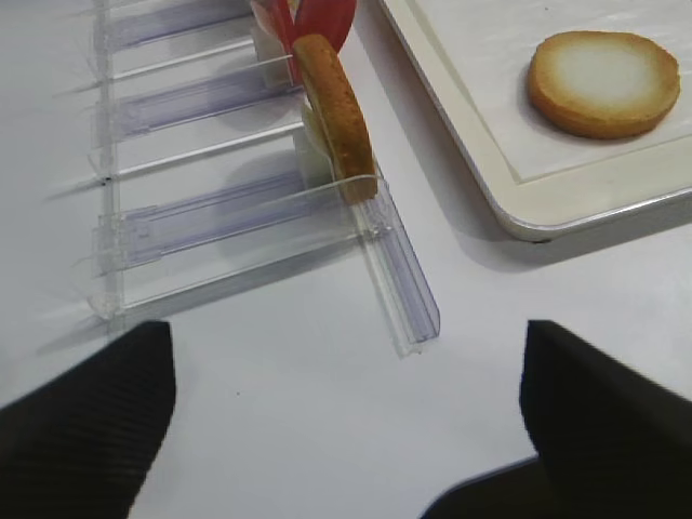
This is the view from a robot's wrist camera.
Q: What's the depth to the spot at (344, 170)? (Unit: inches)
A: about 11.1 inches
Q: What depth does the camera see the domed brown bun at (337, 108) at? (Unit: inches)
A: about 10.5 inches
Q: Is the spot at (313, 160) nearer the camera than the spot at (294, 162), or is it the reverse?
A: the spot at (313, 160)
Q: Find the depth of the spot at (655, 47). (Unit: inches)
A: about 14.7 inches
